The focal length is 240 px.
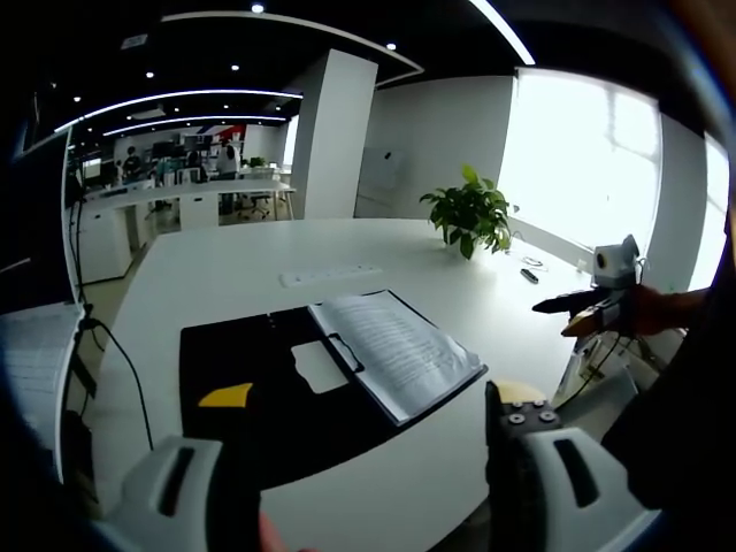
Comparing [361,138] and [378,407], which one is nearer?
[378,407]

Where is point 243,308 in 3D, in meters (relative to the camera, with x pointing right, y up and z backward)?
(-0.266, -0.069, -0.453)

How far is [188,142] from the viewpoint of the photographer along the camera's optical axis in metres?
3.136

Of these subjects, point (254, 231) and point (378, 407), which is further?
point (254, 231)

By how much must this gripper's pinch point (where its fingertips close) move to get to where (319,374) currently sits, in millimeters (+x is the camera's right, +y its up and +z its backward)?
(-83, -92, -228)

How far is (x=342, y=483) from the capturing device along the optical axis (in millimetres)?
195

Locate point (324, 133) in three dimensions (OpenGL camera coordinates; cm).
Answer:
(-55.3, 169.3, -251.0)

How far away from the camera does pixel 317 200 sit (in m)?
2.893

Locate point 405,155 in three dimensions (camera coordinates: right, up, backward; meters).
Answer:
(0.495, 1.743, -3.203)

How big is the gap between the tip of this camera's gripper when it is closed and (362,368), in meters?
0.257

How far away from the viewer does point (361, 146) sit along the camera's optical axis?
9.411 ft

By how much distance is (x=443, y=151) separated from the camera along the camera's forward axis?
2713 mm

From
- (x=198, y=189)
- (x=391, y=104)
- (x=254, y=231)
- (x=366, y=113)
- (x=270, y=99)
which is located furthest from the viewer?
(x=270, y=99)

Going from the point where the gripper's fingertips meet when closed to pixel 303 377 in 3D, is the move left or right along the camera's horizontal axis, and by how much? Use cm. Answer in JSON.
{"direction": "left", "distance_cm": 10.5}

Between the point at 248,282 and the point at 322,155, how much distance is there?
2.562 m

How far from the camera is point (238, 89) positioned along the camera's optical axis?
3252mm

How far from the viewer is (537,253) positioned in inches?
56.21

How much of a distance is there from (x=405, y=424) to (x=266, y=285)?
17.30 inches

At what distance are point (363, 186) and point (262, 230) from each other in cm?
334.6

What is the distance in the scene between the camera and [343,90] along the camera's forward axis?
232.2 centimetres

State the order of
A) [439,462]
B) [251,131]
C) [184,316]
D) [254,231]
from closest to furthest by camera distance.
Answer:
1. [439,462]
2. [184,316]
3. [254,231]
4. [251,131]

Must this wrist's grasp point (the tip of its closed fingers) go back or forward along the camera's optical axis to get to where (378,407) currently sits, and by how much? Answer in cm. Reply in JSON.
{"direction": "forward", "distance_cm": 18.6}

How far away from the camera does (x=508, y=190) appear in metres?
2.197

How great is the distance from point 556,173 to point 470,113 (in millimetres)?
1264

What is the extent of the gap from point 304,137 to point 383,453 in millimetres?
3193

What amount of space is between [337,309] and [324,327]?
0.200 ft

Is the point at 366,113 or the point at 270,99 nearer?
the point at 366,113
